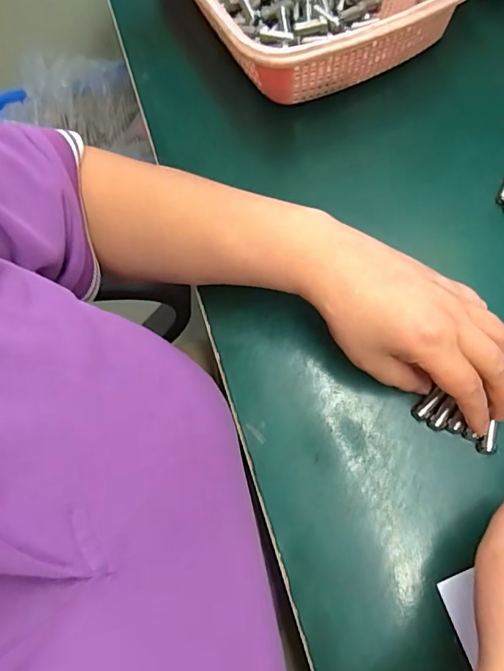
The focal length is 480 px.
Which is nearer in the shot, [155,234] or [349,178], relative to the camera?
[155,234]

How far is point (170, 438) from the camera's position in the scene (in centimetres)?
25.3

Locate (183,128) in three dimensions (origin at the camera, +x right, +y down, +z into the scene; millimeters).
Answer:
(-48, -166, 408)

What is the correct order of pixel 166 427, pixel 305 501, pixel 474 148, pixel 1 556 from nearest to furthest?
pixel 1 556 → pixel 166 427 → pixel 305 501 → pixel 474 148

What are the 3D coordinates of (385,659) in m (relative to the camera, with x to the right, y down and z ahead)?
(0.080, 0.187, 0.262)

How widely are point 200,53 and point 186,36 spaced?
0.98 inches

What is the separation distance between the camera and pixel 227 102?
0.408 m

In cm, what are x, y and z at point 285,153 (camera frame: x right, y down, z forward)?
(3.3, -14.2, 38.3)

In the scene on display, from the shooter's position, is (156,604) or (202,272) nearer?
(156,604)

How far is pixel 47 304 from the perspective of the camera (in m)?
0.243

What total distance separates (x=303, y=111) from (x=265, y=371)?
0.714 feet

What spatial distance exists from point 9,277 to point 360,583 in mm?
249

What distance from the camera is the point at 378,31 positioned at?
0.319 meters

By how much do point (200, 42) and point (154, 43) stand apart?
0.040 metres

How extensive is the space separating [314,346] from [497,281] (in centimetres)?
14.3

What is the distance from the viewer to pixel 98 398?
234 millimetres

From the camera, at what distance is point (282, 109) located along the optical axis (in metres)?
0.396

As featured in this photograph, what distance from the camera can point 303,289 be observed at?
0.276 metres

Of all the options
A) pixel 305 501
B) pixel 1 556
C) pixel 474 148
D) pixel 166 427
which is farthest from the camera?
pixel 474 148

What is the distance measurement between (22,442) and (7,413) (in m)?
0.013

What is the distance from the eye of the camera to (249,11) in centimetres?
40.3

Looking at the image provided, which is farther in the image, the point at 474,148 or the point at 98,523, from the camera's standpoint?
the point at 474,148

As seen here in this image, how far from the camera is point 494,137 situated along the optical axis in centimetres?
35.8
